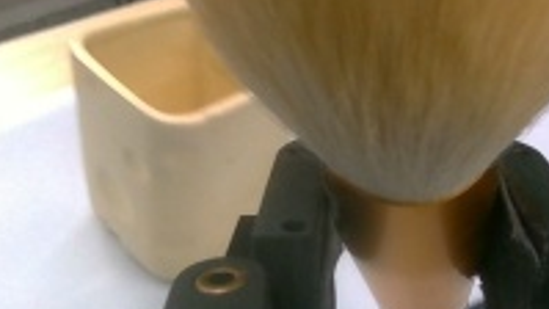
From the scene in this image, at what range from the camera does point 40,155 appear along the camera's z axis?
0.366m

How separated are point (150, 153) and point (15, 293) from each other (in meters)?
0.110

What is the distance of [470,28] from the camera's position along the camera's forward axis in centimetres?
5.6

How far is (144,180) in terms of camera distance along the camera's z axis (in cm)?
26.0

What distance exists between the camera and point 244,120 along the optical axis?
0.840 ft

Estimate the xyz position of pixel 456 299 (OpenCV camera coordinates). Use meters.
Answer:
(0.030, 0.024, 0.096)

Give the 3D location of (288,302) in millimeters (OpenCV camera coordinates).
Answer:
(2, 19, 77)

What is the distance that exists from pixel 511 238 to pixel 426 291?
0.019 metres

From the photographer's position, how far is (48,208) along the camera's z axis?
33.8 cm

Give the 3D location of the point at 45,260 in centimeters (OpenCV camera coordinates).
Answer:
(-11.2, 5.3, 31.3)

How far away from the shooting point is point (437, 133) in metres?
0.064

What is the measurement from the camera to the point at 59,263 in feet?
1.026

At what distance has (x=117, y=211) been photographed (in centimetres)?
29.6

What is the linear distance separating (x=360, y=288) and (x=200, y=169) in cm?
11.8

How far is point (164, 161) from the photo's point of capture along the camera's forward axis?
0.247 metres

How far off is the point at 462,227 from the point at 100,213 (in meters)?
0.257

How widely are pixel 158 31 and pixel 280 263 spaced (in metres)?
0.241

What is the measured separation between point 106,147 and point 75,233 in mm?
76
